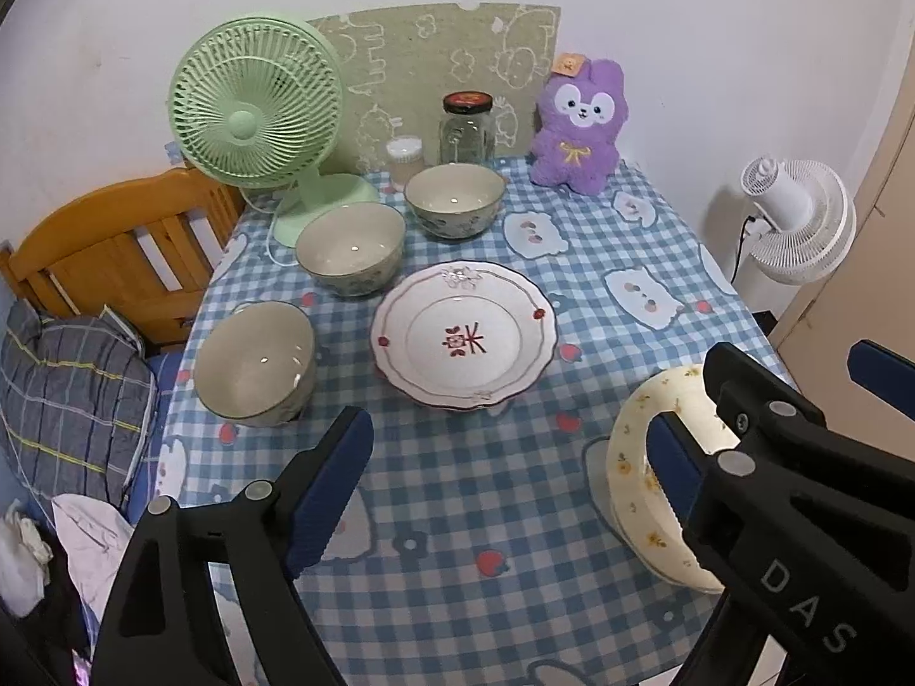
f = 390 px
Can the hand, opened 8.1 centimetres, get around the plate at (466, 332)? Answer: No.
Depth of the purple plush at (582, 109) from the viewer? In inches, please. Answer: It's about 20.5 inches away.
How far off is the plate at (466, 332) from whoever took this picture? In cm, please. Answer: The depth is 39.7 centimetres.
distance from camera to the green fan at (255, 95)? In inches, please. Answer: 11.1 inches.
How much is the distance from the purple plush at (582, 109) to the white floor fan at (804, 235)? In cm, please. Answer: My estimate is 52.3 centimetres.
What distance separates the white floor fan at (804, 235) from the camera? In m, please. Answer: Around 0.616 metres.
